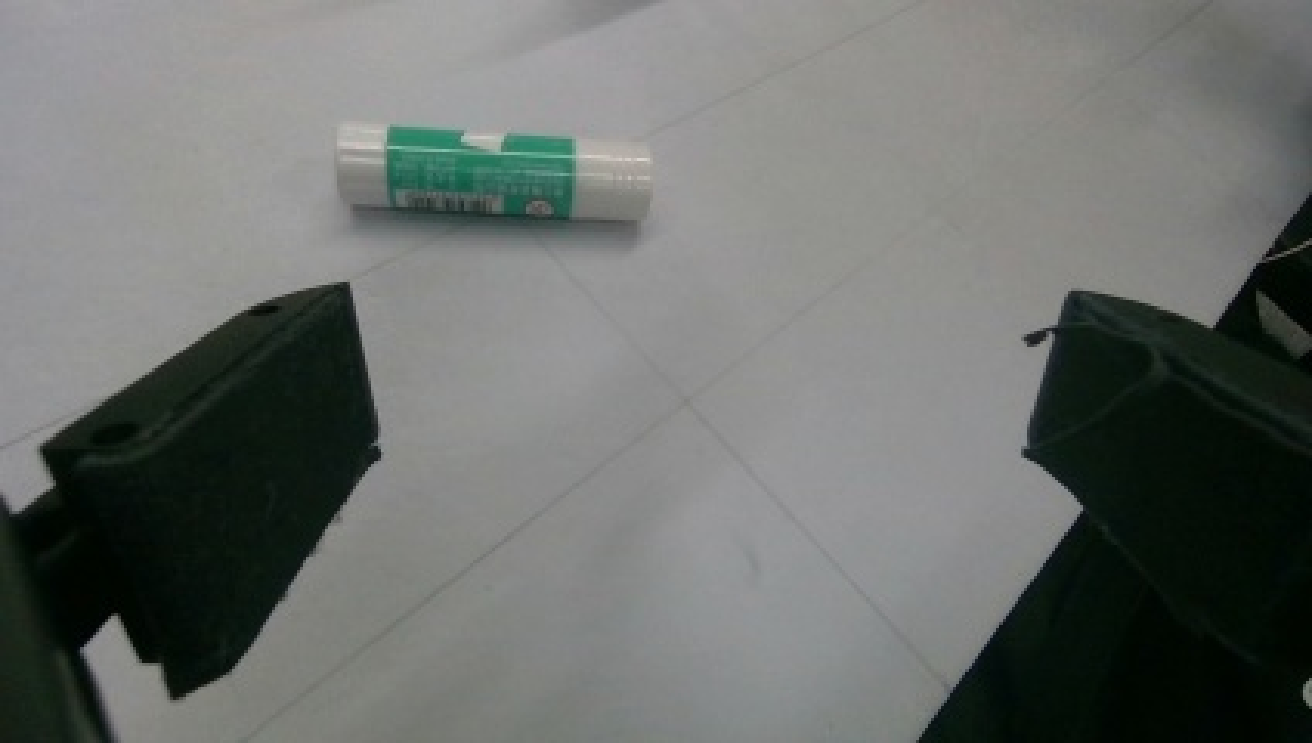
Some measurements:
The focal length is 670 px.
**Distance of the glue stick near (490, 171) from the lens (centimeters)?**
Its depth is about 20.4 cm.

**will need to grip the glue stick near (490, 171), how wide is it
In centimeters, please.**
Around 2.5 cm, I'd say.

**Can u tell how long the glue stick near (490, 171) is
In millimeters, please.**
Around 95 mm long.

